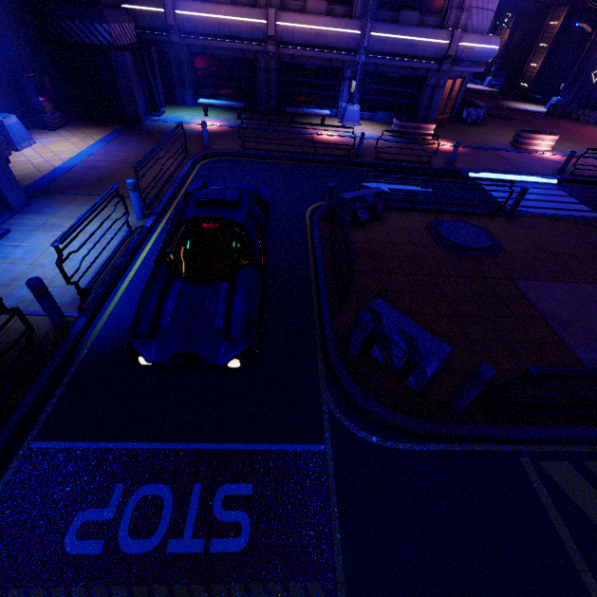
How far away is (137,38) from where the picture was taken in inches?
609

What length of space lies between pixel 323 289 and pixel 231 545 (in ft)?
15.5

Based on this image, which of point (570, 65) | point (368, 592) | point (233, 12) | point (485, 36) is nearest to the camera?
point (368, 592)

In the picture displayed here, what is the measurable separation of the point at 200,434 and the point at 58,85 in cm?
1785

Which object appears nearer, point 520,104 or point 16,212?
point 16,212

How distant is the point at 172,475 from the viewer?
4113 millimetres

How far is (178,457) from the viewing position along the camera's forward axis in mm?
4292

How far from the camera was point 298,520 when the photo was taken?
387cm

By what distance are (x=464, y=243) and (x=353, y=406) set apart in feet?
20.8

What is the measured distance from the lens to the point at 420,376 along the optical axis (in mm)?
4940

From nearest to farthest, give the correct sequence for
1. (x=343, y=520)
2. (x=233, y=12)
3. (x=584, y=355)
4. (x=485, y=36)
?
(x=343, y=520), (x=584, y=355), (x=233, y=12), (x=485, y=36)

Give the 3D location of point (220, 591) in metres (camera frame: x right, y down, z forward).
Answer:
(-0.85, 3.21, 3.34)

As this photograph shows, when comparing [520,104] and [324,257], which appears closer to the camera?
[324,257]

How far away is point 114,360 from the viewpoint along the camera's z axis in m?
5.34

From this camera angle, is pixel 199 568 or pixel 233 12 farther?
pixel 233 12

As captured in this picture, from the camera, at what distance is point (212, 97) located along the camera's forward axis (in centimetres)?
1863

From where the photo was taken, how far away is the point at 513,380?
4.32 metres

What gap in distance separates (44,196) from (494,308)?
41.2 feet

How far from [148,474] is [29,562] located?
132 centimetres

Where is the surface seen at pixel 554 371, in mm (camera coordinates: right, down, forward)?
(3491, 994, 4136)

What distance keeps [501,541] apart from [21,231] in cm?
1128

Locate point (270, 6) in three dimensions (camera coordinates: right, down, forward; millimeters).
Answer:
(-1471, -15150, 15661)

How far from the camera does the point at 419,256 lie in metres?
8.25
